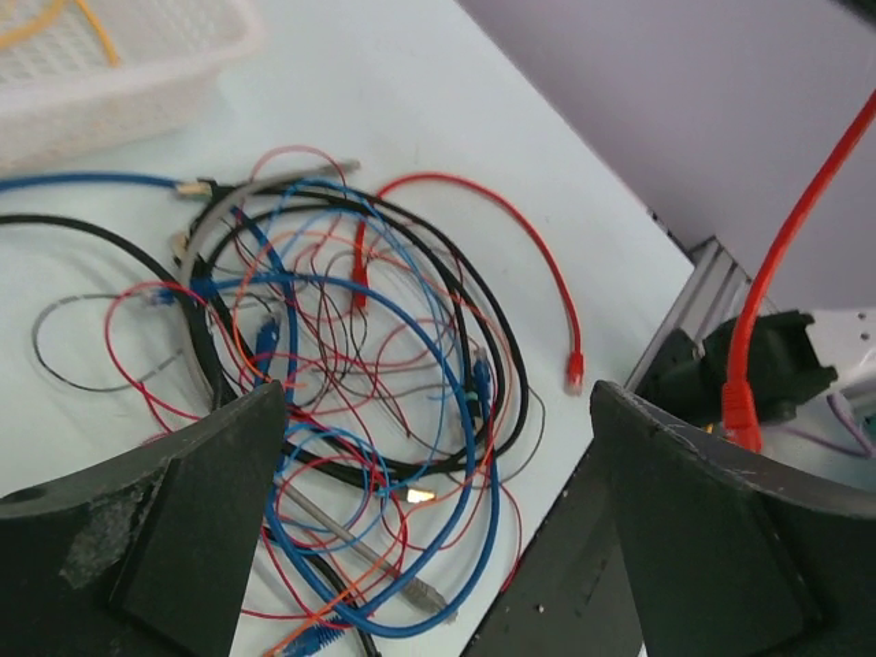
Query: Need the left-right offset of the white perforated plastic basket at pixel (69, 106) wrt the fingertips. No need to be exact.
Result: Close to 19 cm to the left.
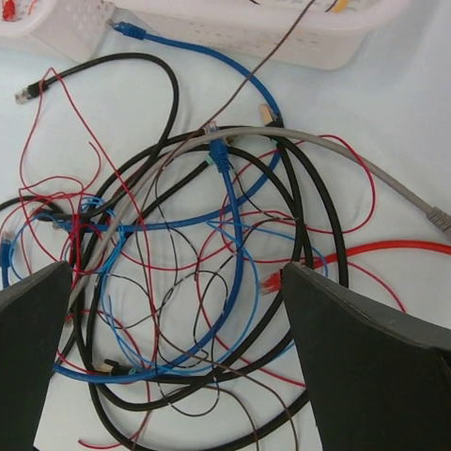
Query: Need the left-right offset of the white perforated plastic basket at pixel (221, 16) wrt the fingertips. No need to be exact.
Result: Close to 3 cm to the right.
